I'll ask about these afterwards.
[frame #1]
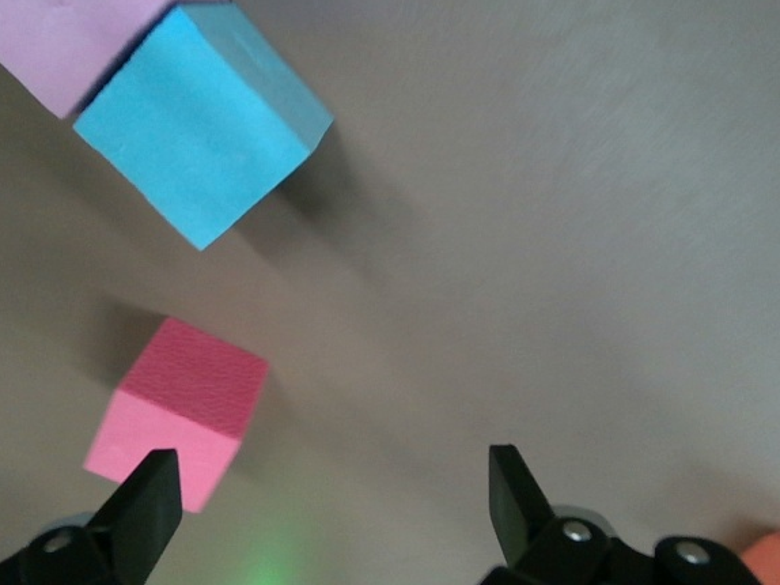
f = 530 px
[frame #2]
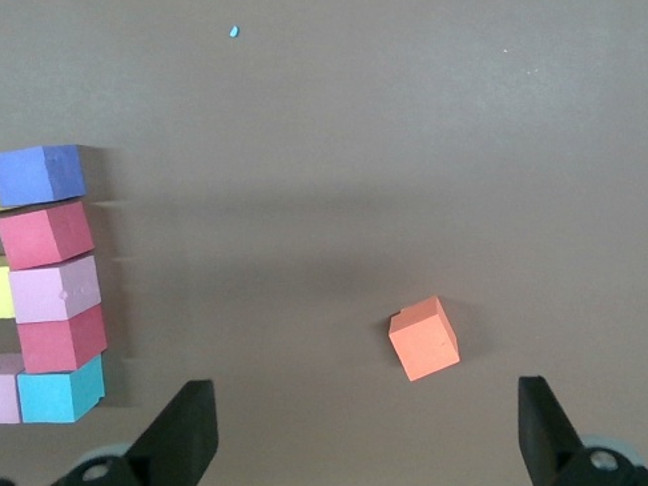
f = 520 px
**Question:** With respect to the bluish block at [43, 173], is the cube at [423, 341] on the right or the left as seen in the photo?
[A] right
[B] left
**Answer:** A

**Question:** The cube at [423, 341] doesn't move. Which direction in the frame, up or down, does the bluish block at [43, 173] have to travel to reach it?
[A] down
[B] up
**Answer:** A

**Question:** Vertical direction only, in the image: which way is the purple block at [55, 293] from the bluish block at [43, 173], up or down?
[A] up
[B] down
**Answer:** B

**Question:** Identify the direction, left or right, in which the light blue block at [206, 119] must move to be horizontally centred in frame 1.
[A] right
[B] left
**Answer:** A

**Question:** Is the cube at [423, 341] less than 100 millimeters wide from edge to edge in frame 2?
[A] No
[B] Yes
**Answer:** B

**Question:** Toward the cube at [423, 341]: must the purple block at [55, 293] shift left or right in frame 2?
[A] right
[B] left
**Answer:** A

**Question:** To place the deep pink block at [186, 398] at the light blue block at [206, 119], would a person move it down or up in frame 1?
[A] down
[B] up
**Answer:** B

